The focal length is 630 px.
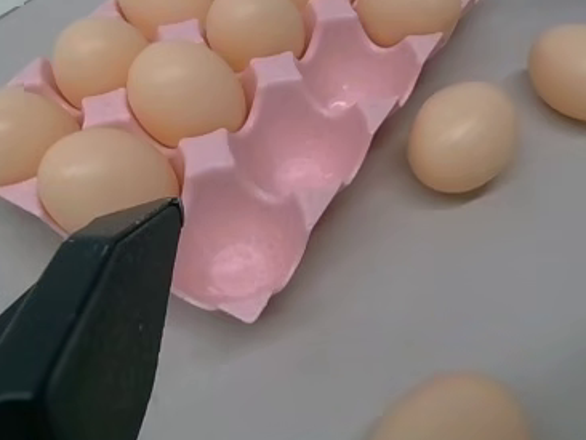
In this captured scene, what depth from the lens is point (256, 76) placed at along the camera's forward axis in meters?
0.222

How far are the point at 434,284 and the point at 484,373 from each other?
32mm

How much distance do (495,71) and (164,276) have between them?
20.8 cm

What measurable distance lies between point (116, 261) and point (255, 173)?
0.140 meters

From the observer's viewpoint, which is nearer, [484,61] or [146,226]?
[146,226]

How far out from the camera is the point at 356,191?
0.746ft

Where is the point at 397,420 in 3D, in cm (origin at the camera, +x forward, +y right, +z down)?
(15.7, 2.6, 4.9)

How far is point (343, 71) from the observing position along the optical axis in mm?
247

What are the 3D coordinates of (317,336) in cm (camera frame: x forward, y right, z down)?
(19.2, 0.8, 3.5)

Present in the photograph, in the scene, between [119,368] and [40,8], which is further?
[40,8]

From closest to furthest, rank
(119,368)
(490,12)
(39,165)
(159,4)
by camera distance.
(119,368) < (39,165) < (159,4) < (490,12)

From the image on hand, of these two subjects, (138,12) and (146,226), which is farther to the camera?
(138,12)

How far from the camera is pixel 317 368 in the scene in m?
0.185

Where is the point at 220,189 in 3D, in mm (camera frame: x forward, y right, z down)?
(204, -23, -10)

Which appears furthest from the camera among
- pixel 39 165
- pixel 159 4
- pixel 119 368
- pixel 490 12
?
pixel 490 12

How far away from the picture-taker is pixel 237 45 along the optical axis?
230 mm

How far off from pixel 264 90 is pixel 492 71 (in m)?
0.105

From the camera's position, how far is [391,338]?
7.48 inches

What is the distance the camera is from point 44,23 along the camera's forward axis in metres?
0.295

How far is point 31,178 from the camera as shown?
0.210 meters

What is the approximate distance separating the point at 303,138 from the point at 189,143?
0.041 meters

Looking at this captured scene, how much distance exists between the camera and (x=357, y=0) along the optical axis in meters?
0.260
